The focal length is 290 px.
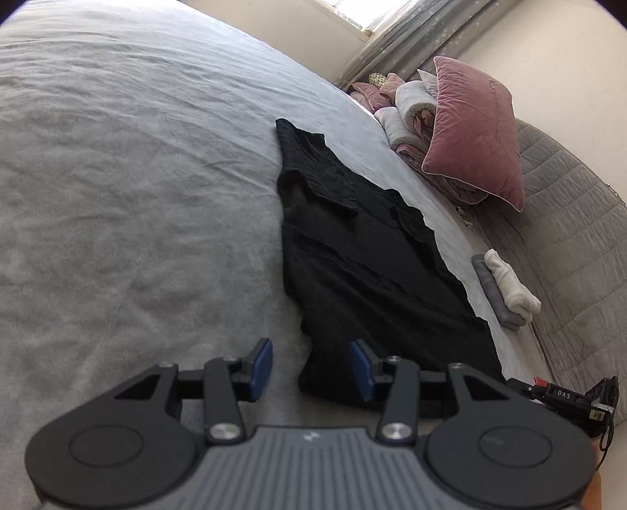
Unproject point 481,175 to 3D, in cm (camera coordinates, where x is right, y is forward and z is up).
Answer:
(57.6, 83.2, 34.2)

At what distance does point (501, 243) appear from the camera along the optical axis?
3.295ft

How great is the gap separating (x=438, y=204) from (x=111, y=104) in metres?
0.870

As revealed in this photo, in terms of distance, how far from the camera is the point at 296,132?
1.269ft

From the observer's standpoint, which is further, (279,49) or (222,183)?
(279,49)

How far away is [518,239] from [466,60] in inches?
78.32

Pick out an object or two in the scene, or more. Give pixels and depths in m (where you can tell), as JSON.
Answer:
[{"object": "black T-shirt", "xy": [352, 251], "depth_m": 0.296}, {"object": "grey bed", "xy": [117, 195], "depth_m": 0.151}, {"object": "grey headboard", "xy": [568, 235]}]

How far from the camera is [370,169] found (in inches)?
22.54

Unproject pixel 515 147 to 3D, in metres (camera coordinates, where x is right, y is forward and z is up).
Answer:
(0.761, 0.813, 0.480)

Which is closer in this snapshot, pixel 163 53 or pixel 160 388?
pixel 160 388

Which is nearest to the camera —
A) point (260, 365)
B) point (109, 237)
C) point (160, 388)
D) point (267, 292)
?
point (160, 388)

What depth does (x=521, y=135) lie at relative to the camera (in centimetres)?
112.1

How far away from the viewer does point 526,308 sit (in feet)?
1.936

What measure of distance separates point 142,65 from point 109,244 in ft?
1.072

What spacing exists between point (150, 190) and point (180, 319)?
9.7cm

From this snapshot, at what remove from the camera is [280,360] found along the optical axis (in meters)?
0.165

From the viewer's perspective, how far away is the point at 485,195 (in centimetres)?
105.9

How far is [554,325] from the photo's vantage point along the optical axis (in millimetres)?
713
